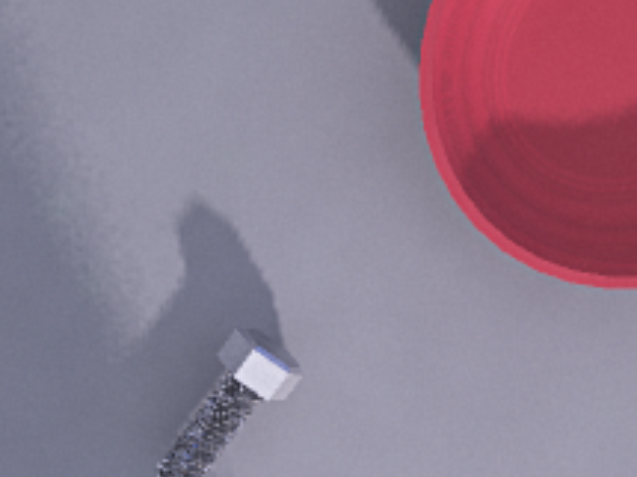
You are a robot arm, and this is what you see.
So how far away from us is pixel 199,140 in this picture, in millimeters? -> 260 mm
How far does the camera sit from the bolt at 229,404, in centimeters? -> 26 cm
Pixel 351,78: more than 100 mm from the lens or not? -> yes
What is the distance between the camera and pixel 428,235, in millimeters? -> 268 mm
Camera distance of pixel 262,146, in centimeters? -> 26 cm
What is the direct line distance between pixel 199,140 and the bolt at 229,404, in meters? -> 0.07 m
